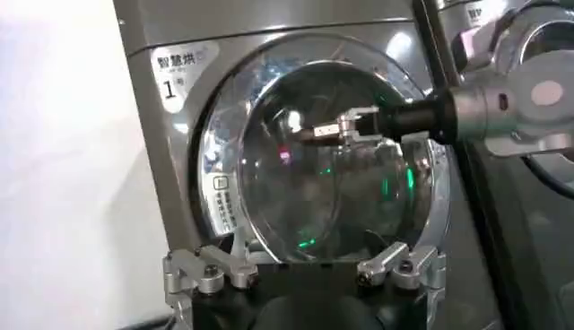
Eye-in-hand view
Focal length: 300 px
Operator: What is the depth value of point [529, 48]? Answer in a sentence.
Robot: In this image, the depth of point [529, 48] is roughly 820 mm.
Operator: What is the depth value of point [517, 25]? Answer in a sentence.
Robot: In this image, the depth of point [517, 25] is roughly 801 mm.
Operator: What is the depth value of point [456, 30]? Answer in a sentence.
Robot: In this image, the depth of point [456, 30] is roughly 752 mm.
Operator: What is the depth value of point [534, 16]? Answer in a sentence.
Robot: In this image, the depth of point [534, 16] is roughly 823 mm.
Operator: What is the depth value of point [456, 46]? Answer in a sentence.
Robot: In this image, the depth of point [456, 46] is roughly 754 mm.
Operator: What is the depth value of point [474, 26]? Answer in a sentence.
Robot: In this image, the depth of point [474, 26] is roughly 764 mm.
